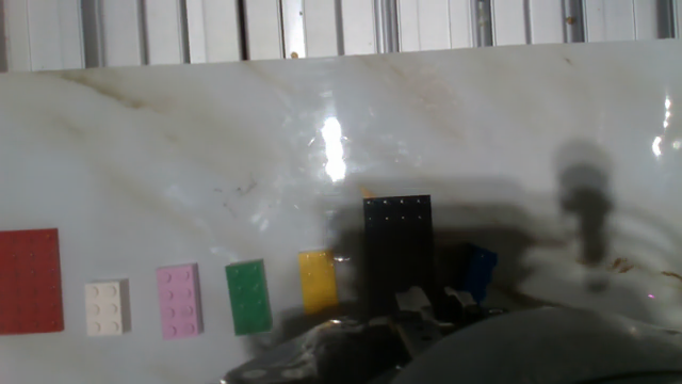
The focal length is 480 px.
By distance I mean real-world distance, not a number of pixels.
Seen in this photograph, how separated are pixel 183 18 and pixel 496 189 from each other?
16.9 cm

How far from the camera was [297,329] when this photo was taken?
0.752ft

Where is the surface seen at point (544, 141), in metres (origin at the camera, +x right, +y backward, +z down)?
(0.094, -0.232, -0.026)

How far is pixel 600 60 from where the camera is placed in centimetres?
23.3

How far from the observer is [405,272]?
0.23 metres

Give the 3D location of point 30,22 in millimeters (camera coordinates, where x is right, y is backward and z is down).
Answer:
(-149, -225, -80)

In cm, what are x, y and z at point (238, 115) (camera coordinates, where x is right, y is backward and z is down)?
(-5.2, -22.9, -3.8)

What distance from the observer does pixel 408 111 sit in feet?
0.76

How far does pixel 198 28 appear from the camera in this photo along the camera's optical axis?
0.23m

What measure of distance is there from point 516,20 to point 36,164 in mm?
236

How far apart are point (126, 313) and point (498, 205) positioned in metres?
0.18

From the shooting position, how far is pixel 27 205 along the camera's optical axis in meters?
0.23

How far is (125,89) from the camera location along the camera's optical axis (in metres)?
0.23

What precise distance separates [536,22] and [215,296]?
0.660 feet

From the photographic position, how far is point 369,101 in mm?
230

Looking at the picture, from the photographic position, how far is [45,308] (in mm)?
222

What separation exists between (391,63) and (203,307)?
146 millimetres

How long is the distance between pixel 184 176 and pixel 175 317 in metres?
0.07
